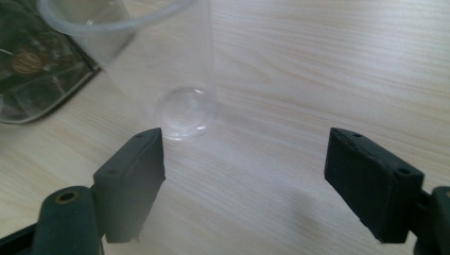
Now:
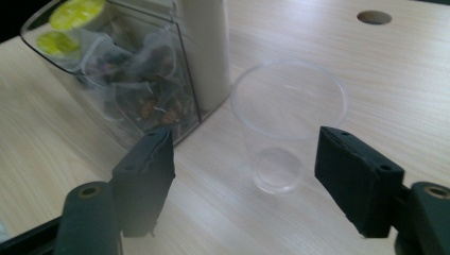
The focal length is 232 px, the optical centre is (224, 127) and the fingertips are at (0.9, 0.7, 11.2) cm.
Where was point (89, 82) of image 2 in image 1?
out of view
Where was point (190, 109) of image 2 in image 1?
[65, 53]
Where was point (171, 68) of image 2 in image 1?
out of view
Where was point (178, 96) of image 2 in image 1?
[33, 32]
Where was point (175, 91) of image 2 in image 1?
[22, 24]
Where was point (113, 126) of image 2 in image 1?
out of view
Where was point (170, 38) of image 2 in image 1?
out of view
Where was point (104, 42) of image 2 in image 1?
out of view
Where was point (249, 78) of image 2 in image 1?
out of view
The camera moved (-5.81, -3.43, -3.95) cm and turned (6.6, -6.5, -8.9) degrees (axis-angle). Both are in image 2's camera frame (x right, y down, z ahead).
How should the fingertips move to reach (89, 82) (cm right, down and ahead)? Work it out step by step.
Match in image 1: out of view, so can't triangulate
Depth by eye ~ 16.1 cm
Right of the camera = (x - centre x) * depth / focal length = (89 - 224) * 16.1 / 232 = -9.4 cm
Down from the camera = (y - centre y) * depth / focal length = (82 - 127) * 16.1 / 232 = -3.1 cm
From the fingertips = (right, down, depth) - fingertips = (-9.4, -3.1, 16.1) - (0.9, 0.7, 11.2) = (-10.3, -3.8, 4.9) cm
Would the fingertips close on that exact spot? no
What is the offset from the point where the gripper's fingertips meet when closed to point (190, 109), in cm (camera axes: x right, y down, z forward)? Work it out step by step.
Match in image 1: (65, 53)
Lens distortion: small
With the camera's turn undone = (65, 53) rotated by (-6.6, 6.5, 8.9) degrees = (115, 66)
Parallax in x = 115 - 190 = -75 px
Pixels from centre = 115 - 224 = -109 px
Depth = (focal length * move right - pixels from centre * move ahead) / parallax = (232 * (-5.81) - (-109) * (-3.95)) / (-75) = (-1347.92 - 430.55) / (-75) = -1778.47 / (-75) = 23.7 cm
Right of the camera = (x - centre x) * depth / focal length = (190 - 224) * 23.7 / 232 = -3.5 cm
Down from the camera = (y - centre y) * depth / focal length = (109 - 127) * 23.7 / 232 = -1.8 cm
From the fingertips = (right, down, depth) - fingertips = (-3.5, -1.8, 23.7) - (0.9, 0.7, 11.2) = (-4.4, -2.5, 12.5) cm
Would the fingertips close on that exact spot? no
